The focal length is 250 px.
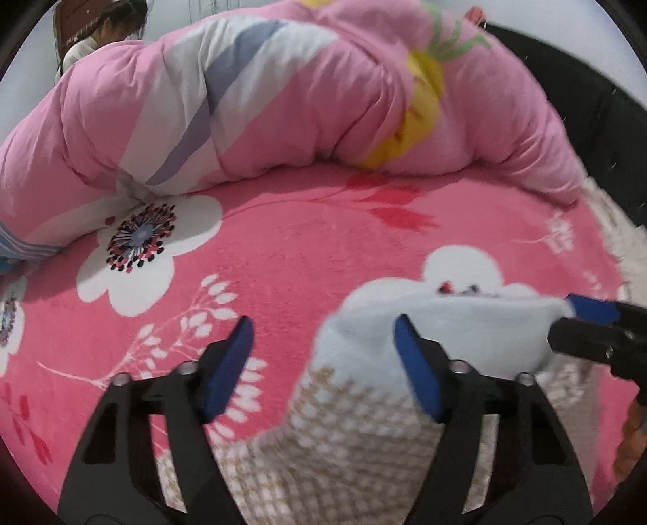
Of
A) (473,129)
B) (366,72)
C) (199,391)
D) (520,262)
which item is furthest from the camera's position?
(473,129)

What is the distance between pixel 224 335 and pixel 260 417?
0.078m

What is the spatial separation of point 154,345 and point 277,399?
0.130 meters

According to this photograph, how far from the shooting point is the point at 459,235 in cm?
26.8

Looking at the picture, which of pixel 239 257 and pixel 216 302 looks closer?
pixel 216 302

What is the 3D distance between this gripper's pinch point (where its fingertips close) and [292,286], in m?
0.102

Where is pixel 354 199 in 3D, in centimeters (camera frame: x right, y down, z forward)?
(3.7, -6.9, 29.6)

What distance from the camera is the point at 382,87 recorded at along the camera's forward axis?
8.37 inches

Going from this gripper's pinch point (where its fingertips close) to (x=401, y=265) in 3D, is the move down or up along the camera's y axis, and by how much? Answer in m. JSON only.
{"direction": "up", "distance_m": 0.026}

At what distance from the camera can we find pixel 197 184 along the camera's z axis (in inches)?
11.23

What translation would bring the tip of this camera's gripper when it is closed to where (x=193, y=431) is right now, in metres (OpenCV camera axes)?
(-0.035, 0.013, -0.083)

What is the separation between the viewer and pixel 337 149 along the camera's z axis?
301 mm

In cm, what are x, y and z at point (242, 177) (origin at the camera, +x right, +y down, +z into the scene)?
(-11.0, -10.5, 30.7)

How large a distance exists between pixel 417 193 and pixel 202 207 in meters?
0.284

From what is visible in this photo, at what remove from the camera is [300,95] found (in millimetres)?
219

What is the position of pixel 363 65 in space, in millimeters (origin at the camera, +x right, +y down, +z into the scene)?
(41, -200, 201)

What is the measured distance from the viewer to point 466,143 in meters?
0.302

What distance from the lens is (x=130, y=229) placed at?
0.912 feet

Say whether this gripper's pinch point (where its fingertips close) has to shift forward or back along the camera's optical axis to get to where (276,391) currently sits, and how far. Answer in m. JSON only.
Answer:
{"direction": "forward", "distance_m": 0.040}

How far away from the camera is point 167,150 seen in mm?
217

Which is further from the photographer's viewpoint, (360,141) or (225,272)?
(360,141)

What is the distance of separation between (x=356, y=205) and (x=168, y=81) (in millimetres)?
259

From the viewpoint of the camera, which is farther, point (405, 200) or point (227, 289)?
point (405, 200)

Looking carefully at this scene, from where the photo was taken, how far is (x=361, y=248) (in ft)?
0.835

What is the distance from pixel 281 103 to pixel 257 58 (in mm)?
59

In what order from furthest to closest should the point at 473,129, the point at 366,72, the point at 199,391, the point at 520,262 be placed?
the point at 473,129, the point at 520,262, the point at 366,72, the point at 199,391

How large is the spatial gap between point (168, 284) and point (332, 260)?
179 millimetres
